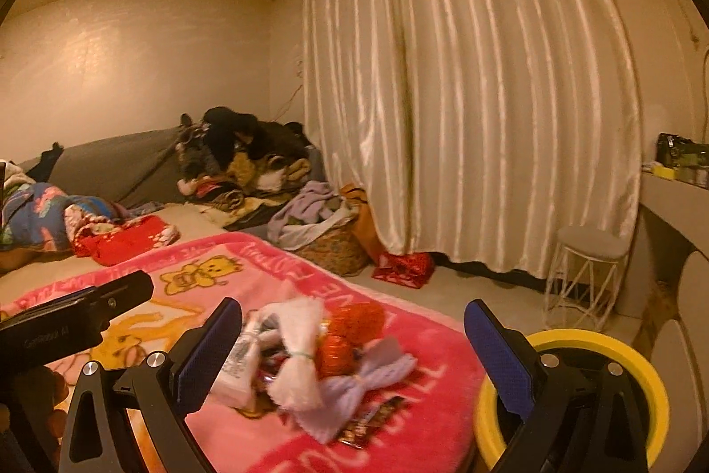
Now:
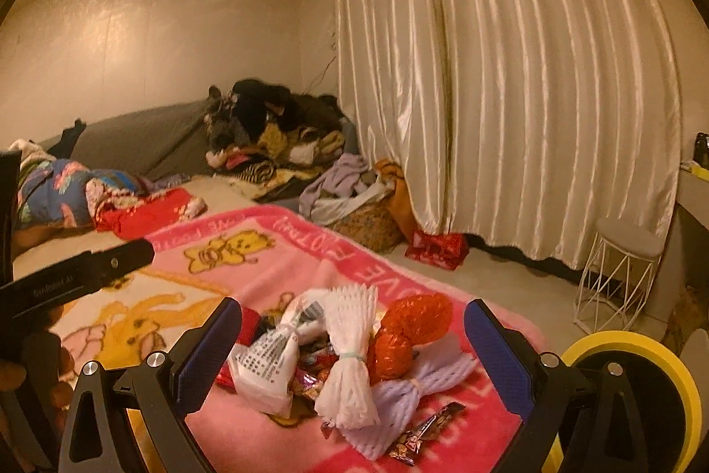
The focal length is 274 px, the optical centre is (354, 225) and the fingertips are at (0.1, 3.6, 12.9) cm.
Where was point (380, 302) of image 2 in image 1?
[327, 311]
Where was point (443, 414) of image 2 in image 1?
[385, 405]
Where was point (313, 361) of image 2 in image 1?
[272, 362]
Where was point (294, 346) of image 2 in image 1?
[256, 350]
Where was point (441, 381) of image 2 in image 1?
[382, 377]
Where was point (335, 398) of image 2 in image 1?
[285, 387]
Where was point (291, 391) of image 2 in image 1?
[254, 386]
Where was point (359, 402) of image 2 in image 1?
[303, 387]
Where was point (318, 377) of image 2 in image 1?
[277, 377]
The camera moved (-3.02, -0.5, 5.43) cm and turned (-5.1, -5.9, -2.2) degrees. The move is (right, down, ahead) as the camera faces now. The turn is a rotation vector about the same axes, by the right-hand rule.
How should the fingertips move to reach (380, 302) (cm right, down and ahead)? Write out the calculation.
Match in image 1: (327, 311)
Lens distortion: too large to triangulate
Depth by eye ≈ 37.9 cm
Right of the camera ≈ 3.6 cm
Down from the camera ≈ 11.0 cm
Offset = (right, down, depth) − fingertips = (3.6, 11.0, 37.9) − (0.1, 3.6, 12.9) = (3.5, 7.4, 25.0) cm
Between the fingers? no
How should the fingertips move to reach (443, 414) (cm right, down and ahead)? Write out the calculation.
Match in image 1: (385, 405)
Lens distortion: too large to triangulate
Depth by eye ≈ 19.5 cm
Right of the camera ≈ 8.1 cm
Down from the camera ≈ 17.1 cm
Offset = (right, down, depth) − fingertips = (8.1, 17.1, 19.5) − (0.1, 3.6, 12.9) = (8.0, 13.5, 6.6) cm
Between the fingers? no
